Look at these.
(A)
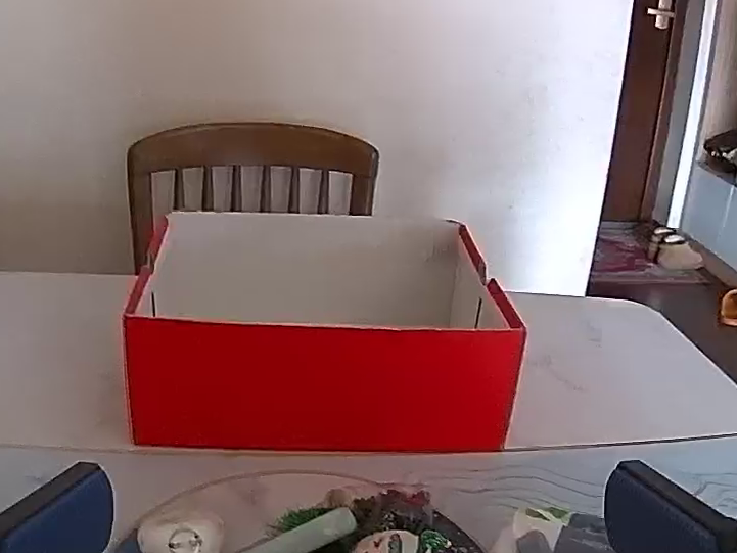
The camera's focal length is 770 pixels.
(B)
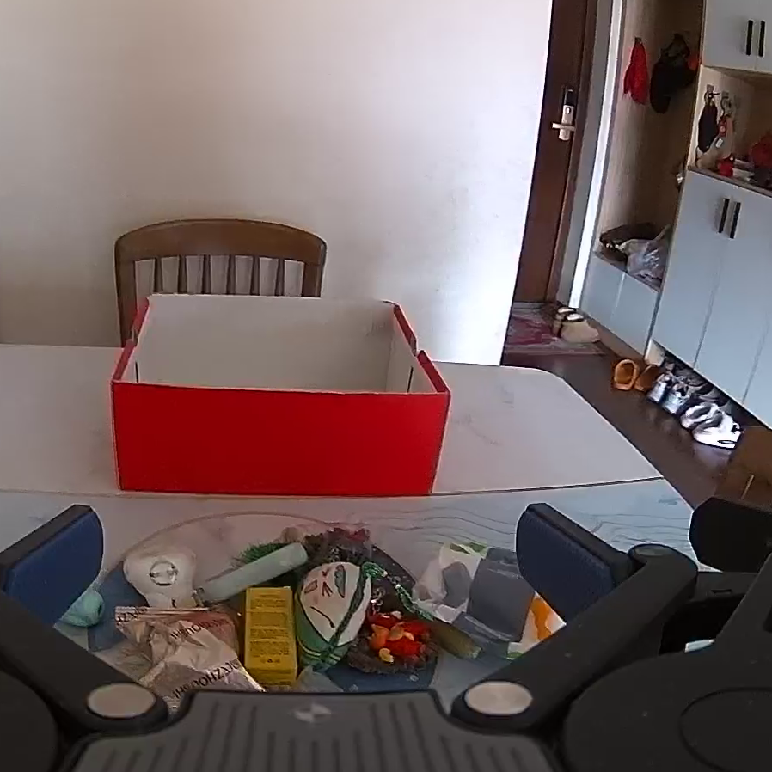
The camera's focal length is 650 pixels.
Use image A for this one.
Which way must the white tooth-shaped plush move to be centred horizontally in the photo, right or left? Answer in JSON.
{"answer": "right"}

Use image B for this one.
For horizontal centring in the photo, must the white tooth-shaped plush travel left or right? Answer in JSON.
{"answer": "right"}

